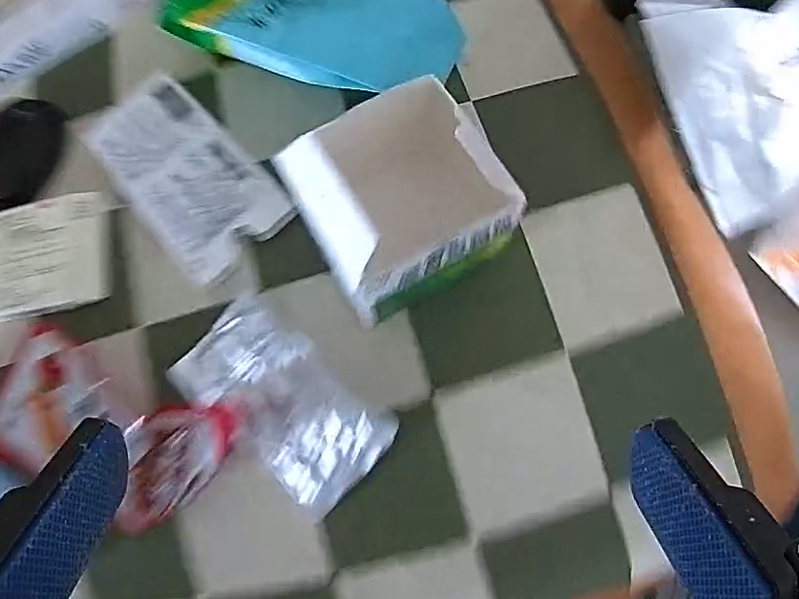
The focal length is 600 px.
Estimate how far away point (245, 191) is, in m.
0.334
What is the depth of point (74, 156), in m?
0.361
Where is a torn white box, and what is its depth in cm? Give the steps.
Position in the image: (404, 195)
Opposite edges: (316, 242), (488, 140)
Apparent size = sqrt((488 - 316)^2 + (242 - 140)^2) = 200 px
Physical size: about 8.7 cm
Depth = focal length * physical size / apparent size = 600 * 8.7 / 200 = 26.1 cm
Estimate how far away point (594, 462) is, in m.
0.280
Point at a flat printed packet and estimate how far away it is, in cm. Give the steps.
Position in the image: (185, 176)
Opposite edges: (139, 216), (231, 138)
Apparent size = sqrt((231 - 139)^2 + (216 - 138)^2) = 121 px
Physical size: about 7.3 cm
Depth = focal length * physical size / apparent size = 600 * 7.3 / 121 = 36.2 cm
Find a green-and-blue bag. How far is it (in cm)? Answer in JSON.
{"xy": [307, 16], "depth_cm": 33.1}
